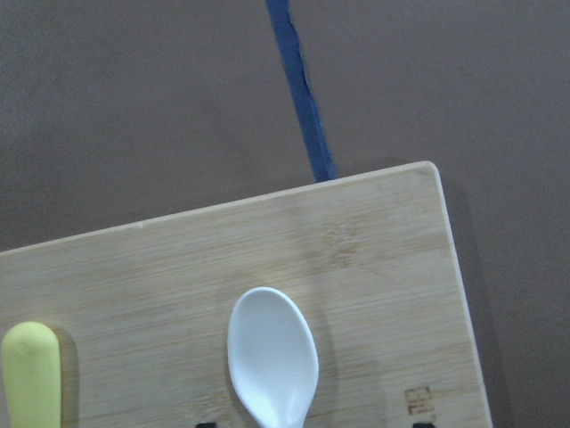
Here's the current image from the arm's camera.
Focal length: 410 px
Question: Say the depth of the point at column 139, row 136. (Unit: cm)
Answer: Somewhere near 18.5 cm.

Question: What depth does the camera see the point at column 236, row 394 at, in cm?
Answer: The camera is 16.6 cm from the point at column 236, row 394.

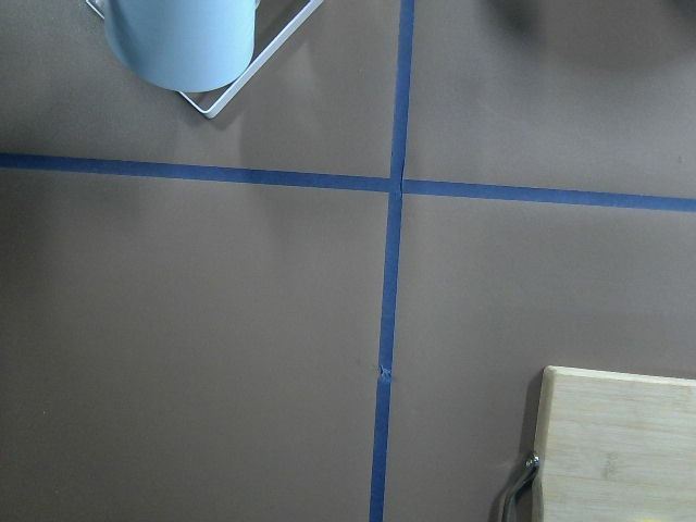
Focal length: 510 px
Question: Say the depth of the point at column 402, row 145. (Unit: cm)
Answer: Somewhere near 36.2 cm.

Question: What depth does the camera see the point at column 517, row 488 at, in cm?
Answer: The camera is 36.5 cm from the point at column 517, row 488.

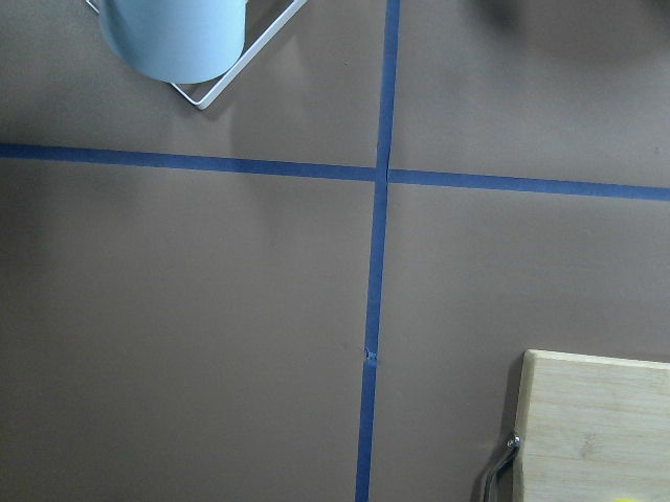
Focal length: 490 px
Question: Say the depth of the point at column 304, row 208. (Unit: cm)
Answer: Somewhere near 35.8 cm.

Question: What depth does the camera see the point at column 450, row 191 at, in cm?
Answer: The camera is 36.2 cm from the point at column 450, row 191.

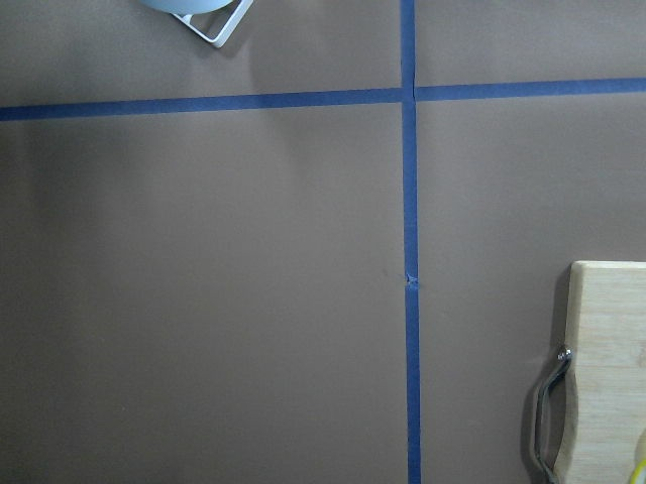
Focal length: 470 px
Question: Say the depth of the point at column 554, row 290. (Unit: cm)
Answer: Somewhere near 34.5 cm.

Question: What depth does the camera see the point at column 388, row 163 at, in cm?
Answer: The camera is 34.0 cm from the point at column 388, row 163.

